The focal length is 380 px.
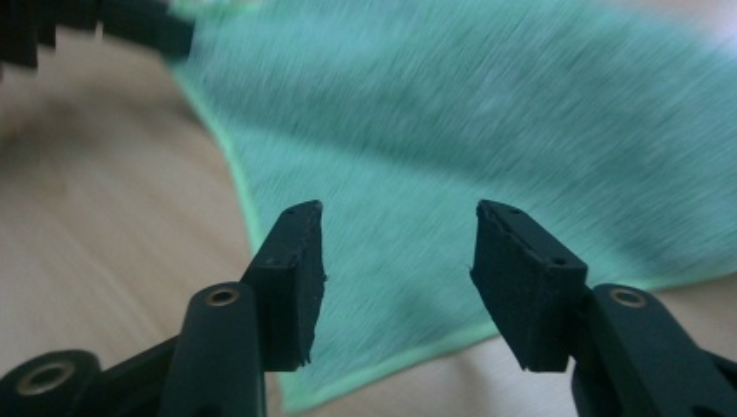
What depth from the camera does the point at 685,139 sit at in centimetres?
13.6

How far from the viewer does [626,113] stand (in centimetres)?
14.0

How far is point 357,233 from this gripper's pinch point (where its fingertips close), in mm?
55

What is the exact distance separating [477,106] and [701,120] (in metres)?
0.078

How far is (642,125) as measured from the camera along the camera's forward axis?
14.1 cm

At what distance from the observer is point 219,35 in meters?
0.201

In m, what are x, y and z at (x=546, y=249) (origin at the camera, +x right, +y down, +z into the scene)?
(0.035, 0.008, 0.074)

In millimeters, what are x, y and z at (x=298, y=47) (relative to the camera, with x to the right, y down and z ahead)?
(-35, -81, 191)

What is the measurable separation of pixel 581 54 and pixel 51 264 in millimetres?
255

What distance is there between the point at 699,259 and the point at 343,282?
0.439 ft

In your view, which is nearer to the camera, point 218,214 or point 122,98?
point 218,214

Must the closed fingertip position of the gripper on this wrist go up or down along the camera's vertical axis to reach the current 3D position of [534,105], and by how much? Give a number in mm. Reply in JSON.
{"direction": "up", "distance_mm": 47}

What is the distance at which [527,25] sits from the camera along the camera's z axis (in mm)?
153

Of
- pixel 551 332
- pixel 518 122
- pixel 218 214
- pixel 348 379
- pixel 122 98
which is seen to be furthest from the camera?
pixel 122 98

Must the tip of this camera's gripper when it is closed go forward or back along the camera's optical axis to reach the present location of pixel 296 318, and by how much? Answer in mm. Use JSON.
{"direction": "back", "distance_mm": 39}

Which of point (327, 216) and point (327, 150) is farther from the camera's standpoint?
point (327, 150)

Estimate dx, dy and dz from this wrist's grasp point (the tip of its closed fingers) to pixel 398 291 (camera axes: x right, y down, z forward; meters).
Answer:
(0.003, 0.026, 0.036)

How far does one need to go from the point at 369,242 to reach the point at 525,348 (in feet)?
0.307

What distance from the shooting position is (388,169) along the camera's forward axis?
0.599 ft

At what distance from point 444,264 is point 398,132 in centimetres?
6.5

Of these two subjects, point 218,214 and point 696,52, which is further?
point 218,214

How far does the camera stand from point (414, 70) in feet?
0.570

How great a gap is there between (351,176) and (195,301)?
12.4 centimetres

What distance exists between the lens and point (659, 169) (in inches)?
5.29

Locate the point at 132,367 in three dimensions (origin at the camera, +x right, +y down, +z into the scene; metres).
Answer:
(-0.037, 0.025, 0.059)

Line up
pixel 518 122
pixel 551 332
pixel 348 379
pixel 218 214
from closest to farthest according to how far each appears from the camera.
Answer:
1. pixel 551 332
2. pixel 348 379
3. pixel 518 122
4. pixel 218 214

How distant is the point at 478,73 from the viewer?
0.531 feet
